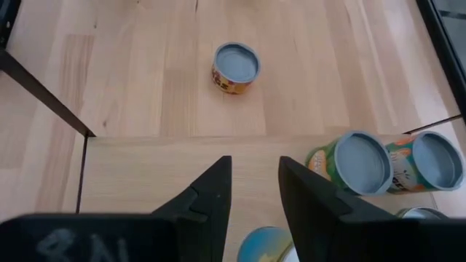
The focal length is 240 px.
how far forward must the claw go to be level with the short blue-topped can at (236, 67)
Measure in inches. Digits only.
9.2
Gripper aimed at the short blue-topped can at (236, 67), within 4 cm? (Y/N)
Y
